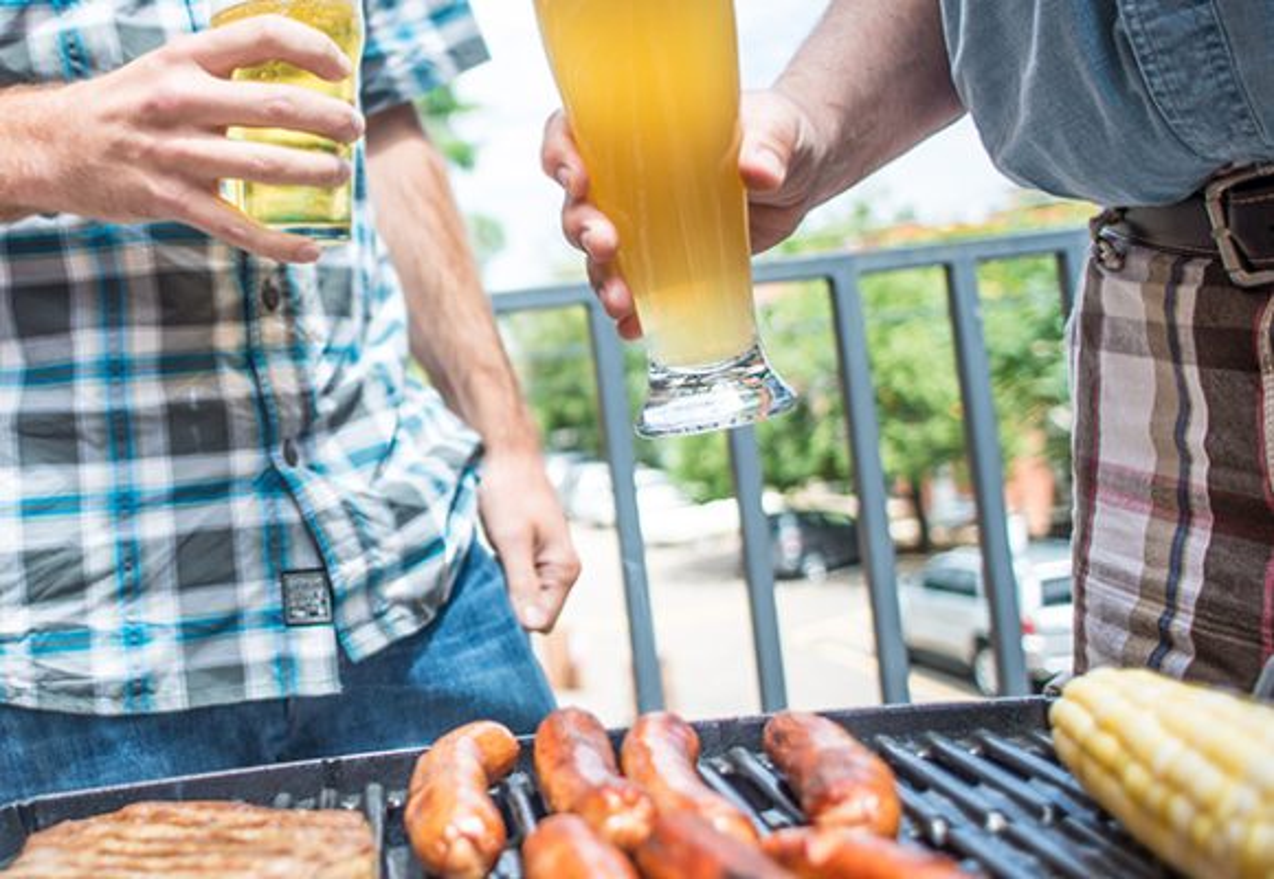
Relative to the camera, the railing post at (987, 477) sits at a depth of 2.32m.
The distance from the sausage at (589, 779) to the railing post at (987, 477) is 1.11m.
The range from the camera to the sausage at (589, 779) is 1.31m.
